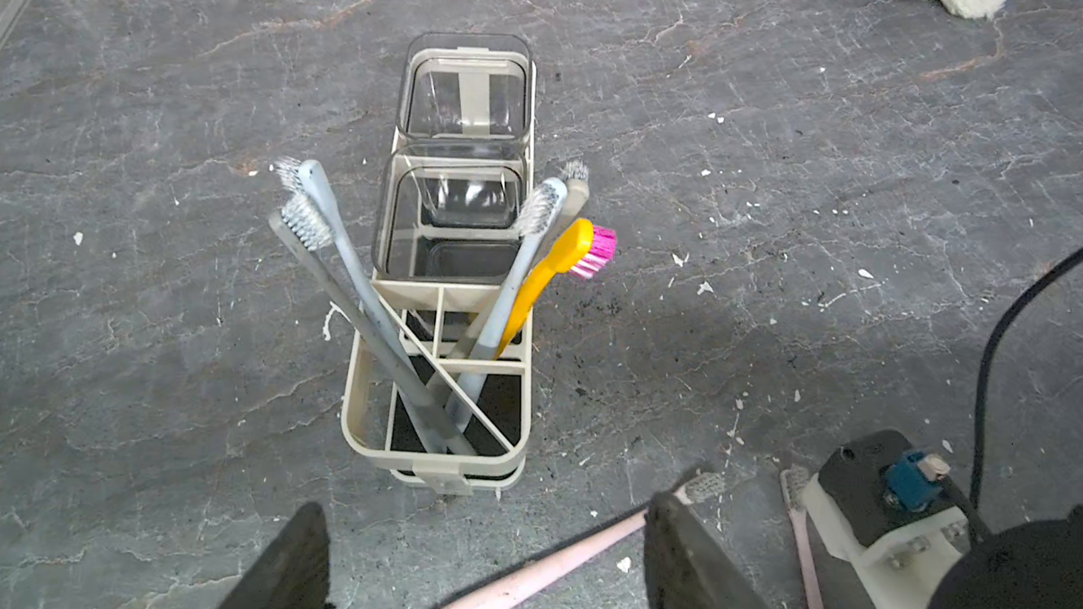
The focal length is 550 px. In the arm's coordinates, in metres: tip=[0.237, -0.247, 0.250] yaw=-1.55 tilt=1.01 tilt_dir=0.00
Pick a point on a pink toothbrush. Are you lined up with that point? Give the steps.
Pink toothbrush: pixel (517, 592)
Where the gripper would land if it went straight down: (479, 565)
Gap right in the picture ~ 0.020 m
Gap up in the picture ~ -0.012 m
Picture right, in the arm's axes = (cos(yaw), sin(yaw)) = (cos(-1.55), sin(-1.55)) = (0.021, -1.000)
Picture up, in the arm's axes = (-sin(yaw), cos(yaw)) = (1.000, 0.021)
Move = gap right * picture right + gap up * picture up = 0.020 * (0.021, -1.000) + (-0.012) * (1.000, 0.021) = (-0.012, -0.020) m
Goal = tip + move = (0.237, -0.247) + (-0.012, -0.020) = (0.225, -0.267) m
Distance to move = sqrt((-0.012)**2 + (-0.020)**2) = 0.023 m
Lined up (within 0.02 m)? 0.023 >= 0.02, so no
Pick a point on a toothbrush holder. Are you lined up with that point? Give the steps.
Toothbrush holder: pixel (351, 391)
Where the gripper would land if it went straight down: (479, 565)
Gap right in the picture ~ -0.055 m
Gap up in the picture ~ 0.058 m
Picture right, in the arm's axes = (cos(yaw), sin(yaw)) = (cos(-1.55), sin(-1.55)) = (0.021, -1.000)
Picture up, in the arm's axes = (-sin(yaw), cos(yaw)) = (1.000, 0.021)
Move = gap right * picture right + gap up * picture up = -0.055 * (0.021, -1.000) + 0.058 * (1.000, 0.021) = (0.057, 0.056) m
Goal = tip + move = (0.237, -0.247) + (0.057, 0.056) = (0.294, -0.191) m
Distance to move = sqrt(0.057**2 + 0.056**2) = 0.080 m
Lined up (within 0.02 m)? 0.080 >= 0.02, so no
